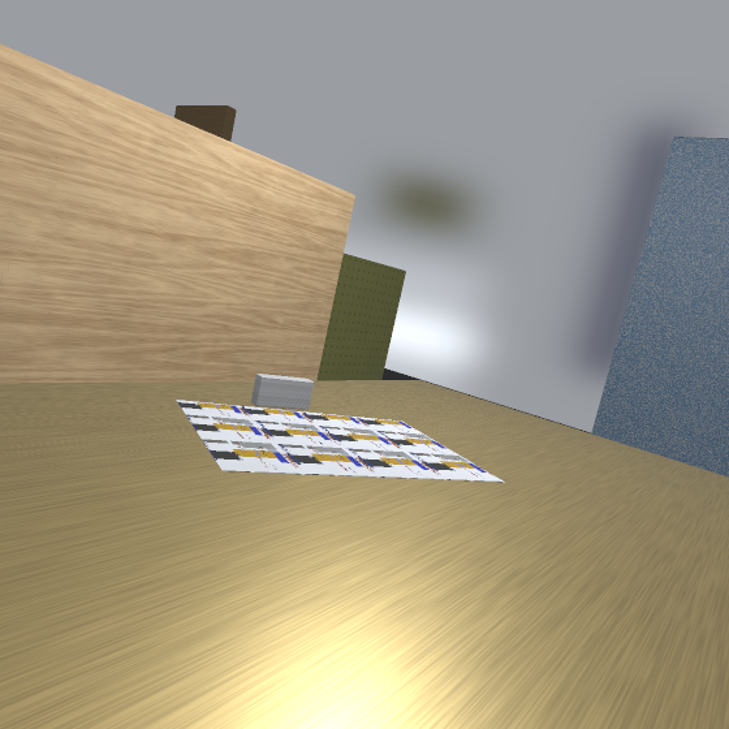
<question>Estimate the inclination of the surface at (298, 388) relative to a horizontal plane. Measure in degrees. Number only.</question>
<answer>89</answer>
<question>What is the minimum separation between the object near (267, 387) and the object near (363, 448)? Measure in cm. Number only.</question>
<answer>0.6</answer>
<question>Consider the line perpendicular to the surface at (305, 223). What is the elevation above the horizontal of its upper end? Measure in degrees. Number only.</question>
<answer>0</answer>
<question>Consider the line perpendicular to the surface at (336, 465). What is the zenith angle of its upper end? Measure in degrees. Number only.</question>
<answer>0</answer>
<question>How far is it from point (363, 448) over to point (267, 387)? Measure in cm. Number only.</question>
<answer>15.3</answer>
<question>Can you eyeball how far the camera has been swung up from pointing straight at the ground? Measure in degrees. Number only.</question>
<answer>82</answer>
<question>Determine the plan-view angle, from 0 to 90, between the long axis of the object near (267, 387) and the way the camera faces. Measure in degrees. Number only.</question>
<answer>56</answer>
